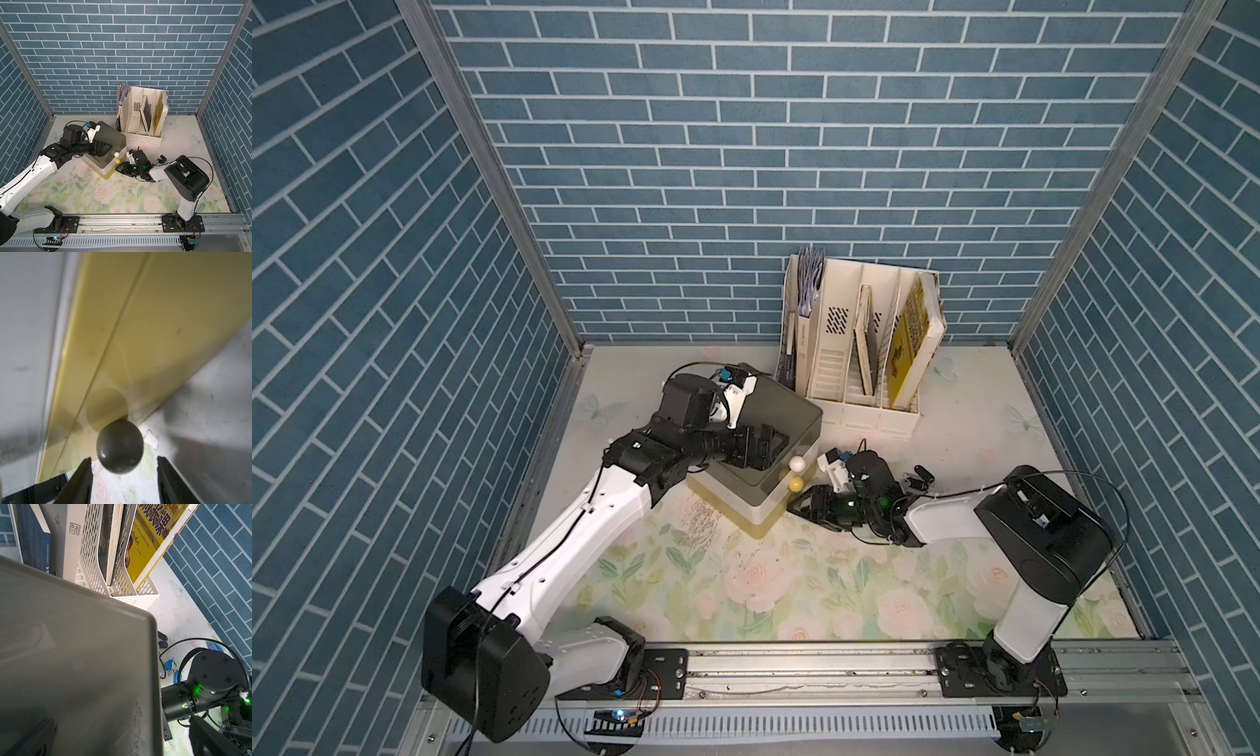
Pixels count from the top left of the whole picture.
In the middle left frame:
Could you estimate how far the knob at (120, 446) is from the camera?
Options: 77 mm | 43 mm
77 mm
To point the jaws dead-on at the knob at (120, 446), how much should they move horizontally and vertically in the tool frame?
Options: left 1 mm and down 24 mm | left 1 mm and up 24 mm
left 1 mm and up 24 mm
